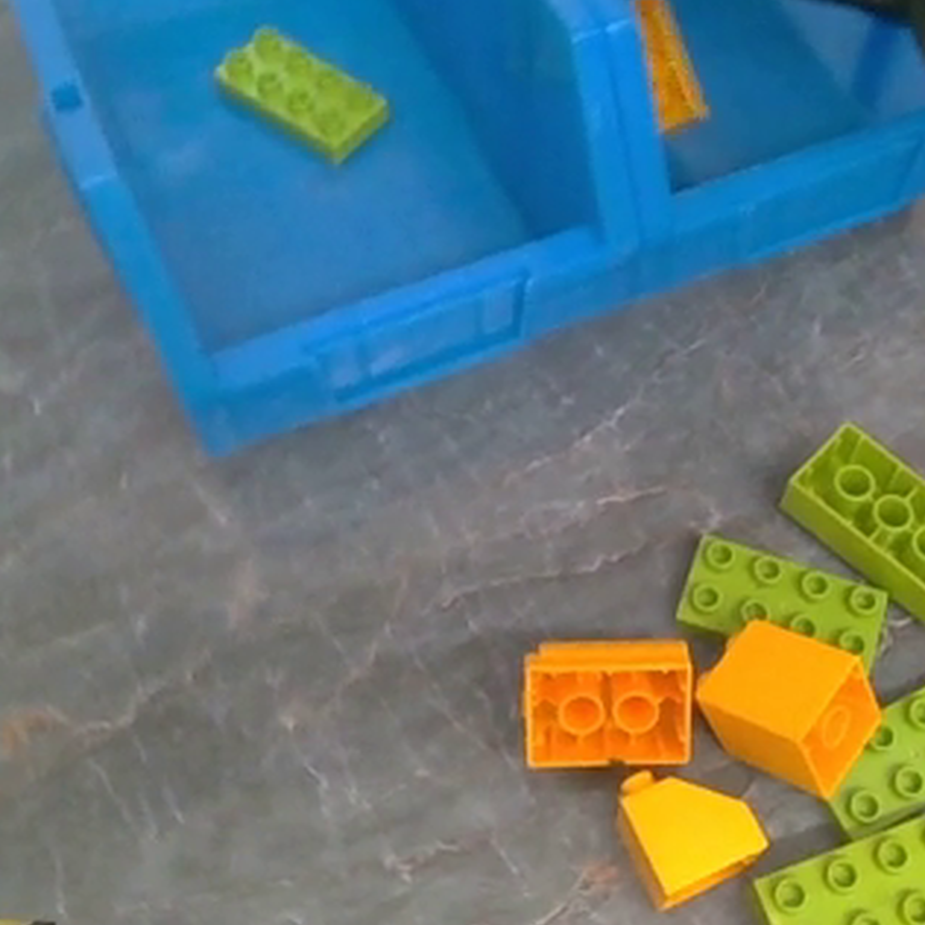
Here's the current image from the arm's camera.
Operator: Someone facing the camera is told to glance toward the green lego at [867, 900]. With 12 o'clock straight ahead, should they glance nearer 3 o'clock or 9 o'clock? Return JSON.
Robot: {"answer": "9 o'clock"}
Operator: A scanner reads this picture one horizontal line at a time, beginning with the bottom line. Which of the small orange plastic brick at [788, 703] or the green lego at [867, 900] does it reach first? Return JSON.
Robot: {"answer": "the green lego"}
